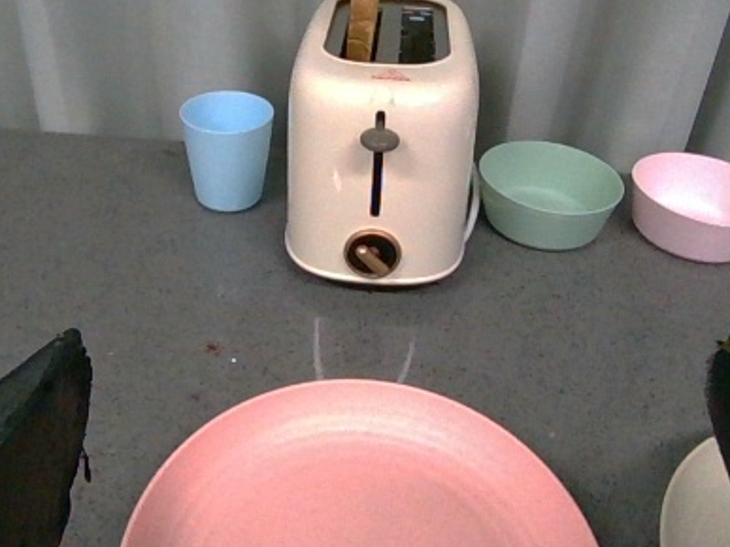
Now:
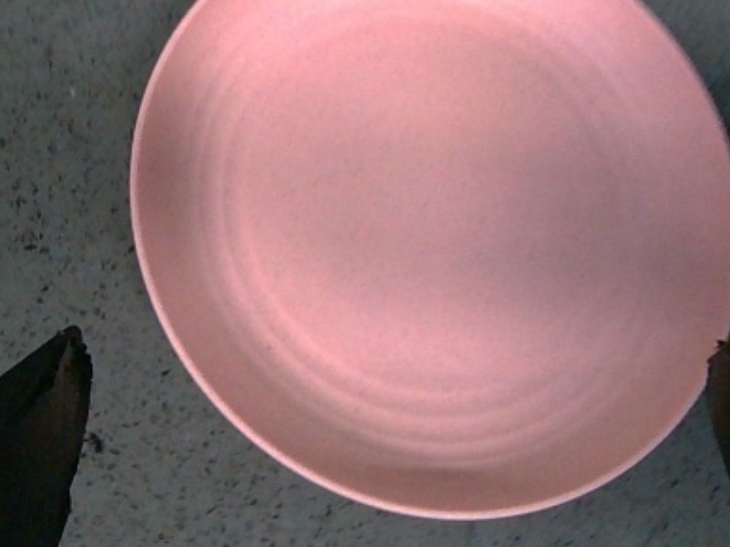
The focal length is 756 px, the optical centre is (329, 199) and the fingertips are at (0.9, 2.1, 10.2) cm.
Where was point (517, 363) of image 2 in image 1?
out of view
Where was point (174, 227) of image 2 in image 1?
out of view
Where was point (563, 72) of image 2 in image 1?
[465, 491]
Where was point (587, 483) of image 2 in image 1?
out of view
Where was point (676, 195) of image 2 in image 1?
out of view
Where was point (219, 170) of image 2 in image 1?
out of view
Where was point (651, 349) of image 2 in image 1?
out of view
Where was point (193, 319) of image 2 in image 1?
out of view
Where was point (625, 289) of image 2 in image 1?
out of view
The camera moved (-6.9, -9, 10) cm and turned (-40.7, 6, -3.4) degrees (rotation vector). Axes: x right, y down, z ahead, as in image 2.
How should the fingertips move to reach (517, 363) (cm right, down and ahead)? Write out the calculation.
In image 1: out of view, so can't triangulate
Depth by eye: about 26.9 cm
Right of the camera = (x - centre x) * depth / focal length = (517 - 329) * 26.9 / 756 = 6.7 cm
Down from the camera = (y - centre y) * depth / focal length = (363 - 199) * 26.9 / 756 = 5.8 cm
Offset = (right, down, depth) - fingertips = (6.7, 5.8, 26.9) - (0.9, 2.1, 10.2) = (5.8, 3.7, 16.7) cm
If I closed now, would that point be between the fingertips? no
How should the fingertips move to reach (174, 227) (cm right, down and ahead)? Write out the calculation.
In image 1: out of view, so can't triangulate
Depth by eye: about 25.8 cm
Right of the camera = (x - centre x) * depth / focal length = (174 - 329) * 25.8 / 756 = -5.3 cm
Down from the camera = (y - centre y) * depth / focal length = (227 - 199) * 25.8 / 756 = 1.0 cm
Offset = (right, down, depth) - fingertips = (-5.3, 1.0, 25.8) - (0.9, 2.1, 10.2) = (-6.2, -1.1, 15.6) cm
If I closed now, would that point be between the fingertips? no
